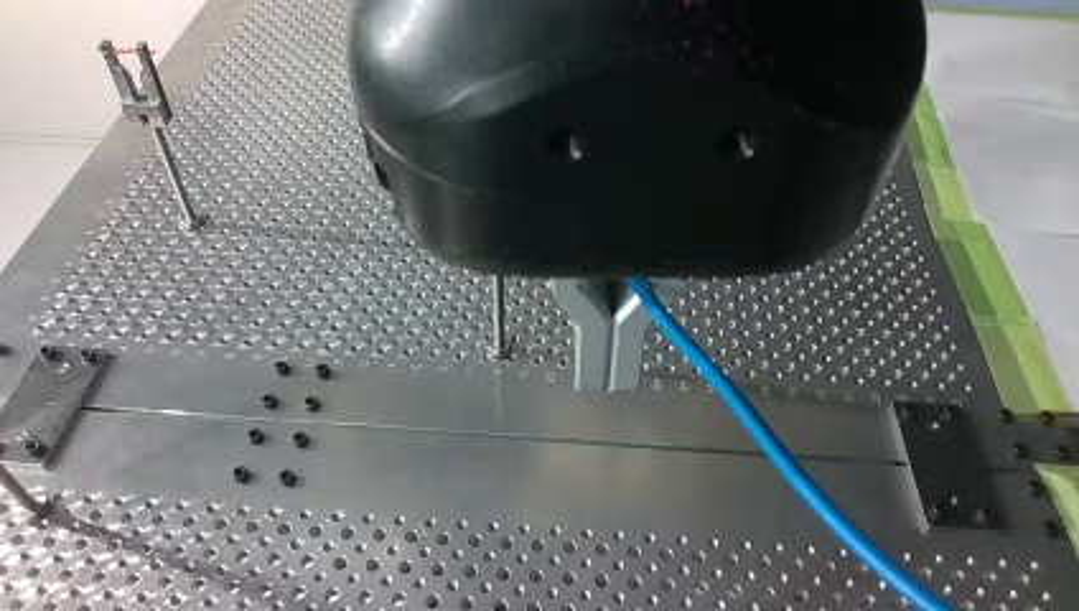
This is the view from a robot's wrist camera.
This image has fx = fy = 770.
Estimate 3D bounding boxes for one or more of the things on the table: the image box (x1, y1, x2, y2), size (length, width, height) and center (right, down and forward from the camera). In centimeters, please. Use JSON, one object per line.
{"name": "metal post", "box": [491, 275, 509, 359], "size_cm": [1.6, 0.9, 6.6], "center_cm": [-2.8, 1.1, 56.9]}

